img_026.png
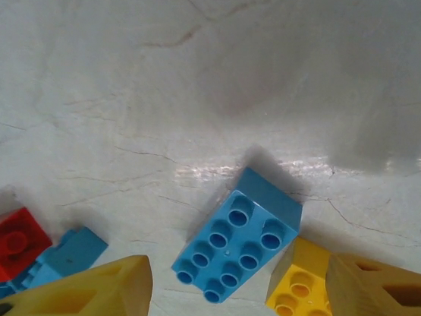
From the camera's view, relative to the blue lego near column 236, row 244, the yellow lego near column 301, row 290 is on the right.
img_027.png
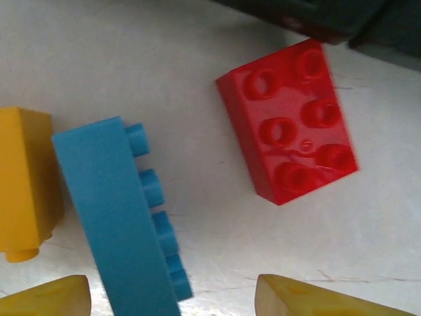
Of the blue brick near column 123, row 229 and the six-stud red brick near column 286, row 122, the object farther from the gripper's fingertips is the six-stud red brick.
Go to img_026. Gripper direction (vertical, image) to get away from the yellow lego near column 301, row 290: up.
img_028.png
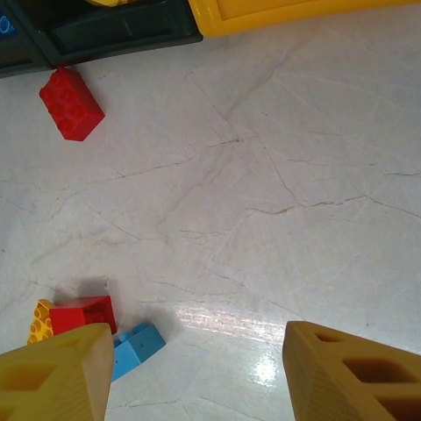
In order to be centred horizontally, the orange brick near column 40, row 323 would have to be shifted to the right.
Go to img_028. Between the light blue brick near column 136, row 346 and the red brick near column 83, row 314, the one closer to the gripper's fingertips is the light blue brick.
